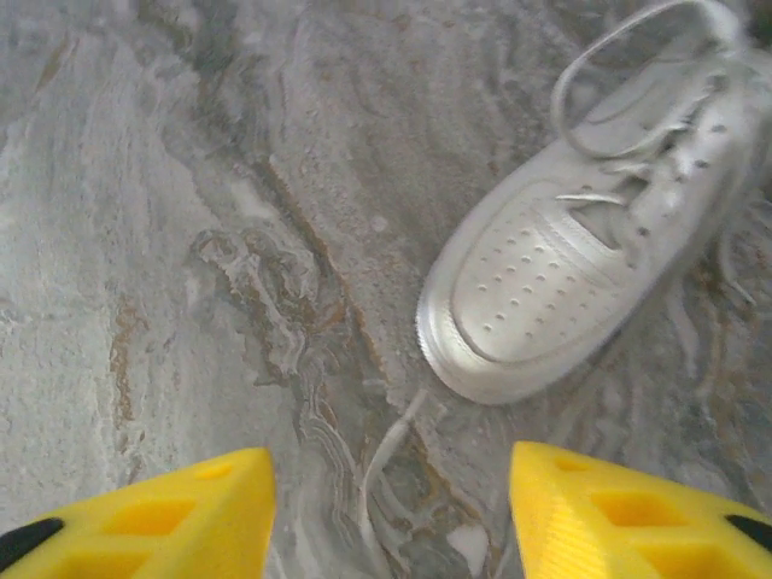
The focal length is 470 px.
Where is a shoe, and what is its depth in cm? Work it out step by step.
Location: (548, 265)
Edges: (440, 377), (745, 37)
Size in the image = √((745 - 440)² + (377 - 37)²) = 457 px
Actual size ≈ 19.1 cm
Depth = focal length × actual size / size in the image = 470 × 19.1 / 457 = 19.6 cm
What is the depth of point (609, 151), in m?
0.216
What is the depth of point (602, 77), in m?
0.325
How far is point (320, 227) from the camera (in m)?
0.285
